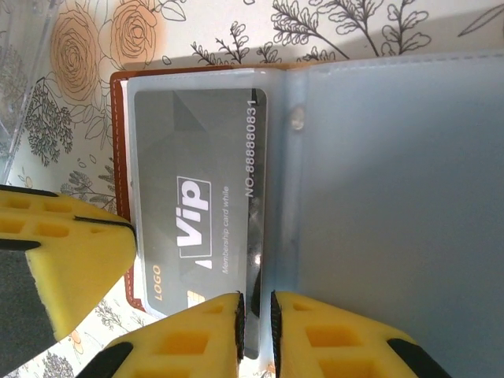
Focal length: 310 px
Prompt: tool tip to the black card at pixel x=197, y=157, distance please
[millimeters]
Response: 50

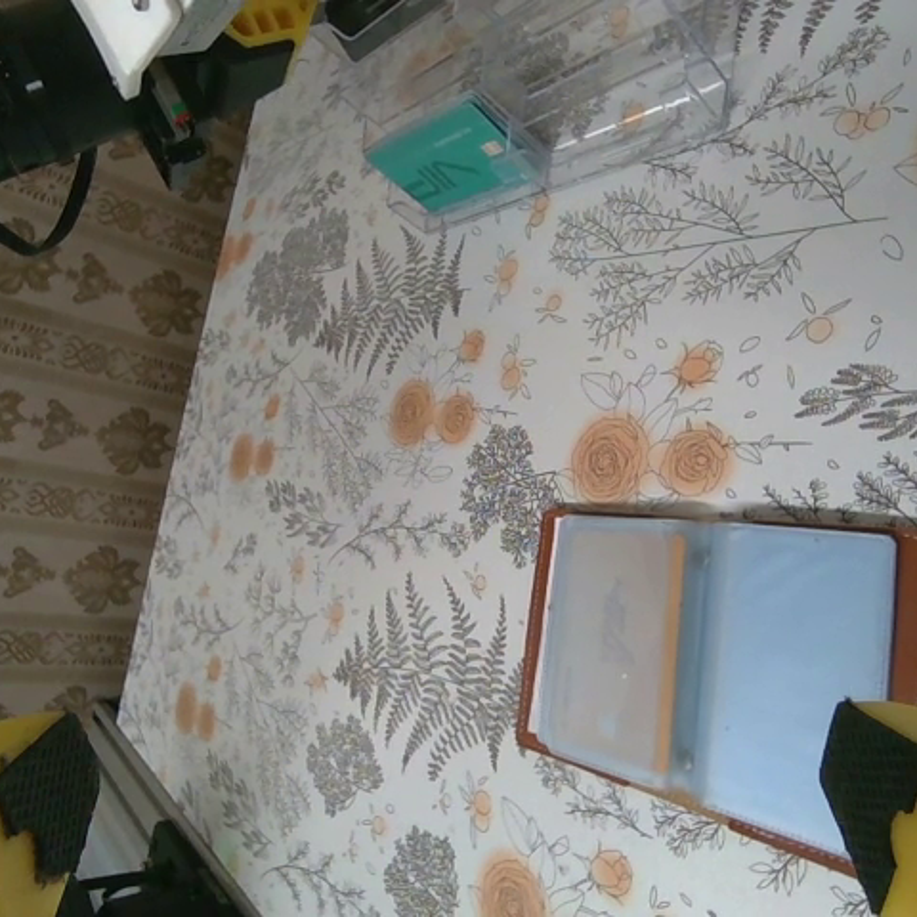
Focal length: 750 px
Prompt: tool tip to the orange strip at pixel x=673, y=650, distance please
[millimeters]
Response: 195

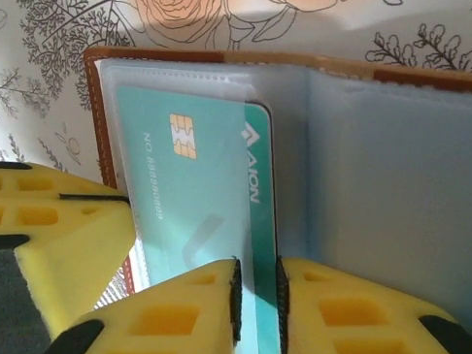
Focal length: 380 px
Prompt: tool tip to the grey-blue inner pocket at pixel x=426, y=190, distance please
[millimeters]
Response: 47

